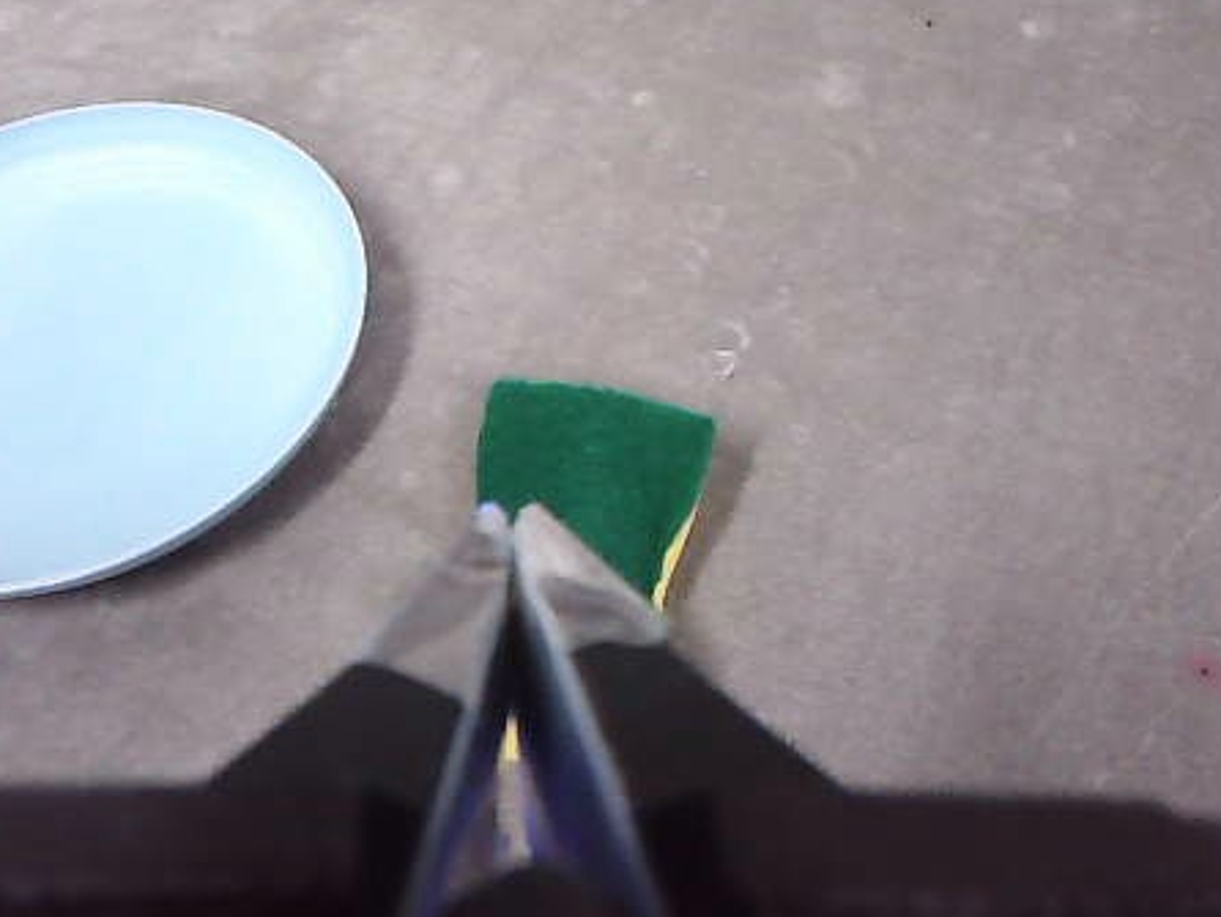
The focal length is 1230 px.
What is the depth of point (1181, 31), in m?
0.492
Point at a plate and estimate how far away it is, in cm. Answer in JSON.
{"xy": [34, 368], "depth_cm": 41.7}
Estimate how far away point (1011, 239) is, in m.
0.431
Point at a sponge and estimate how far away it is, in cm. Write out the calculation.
Position in the image: (617, 463)
Edge pixels: (481, 452), (694, 512)
Apparent span = sqrt((694 - 481)^2 + (512 - 452)^2) = 221 px
Actual span: about 6.3 cm
Depth = focal length * actual span / apparent span = 1230 * 6.3 / 221 = 35.1 cm
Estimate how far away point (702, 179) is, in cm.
46.0
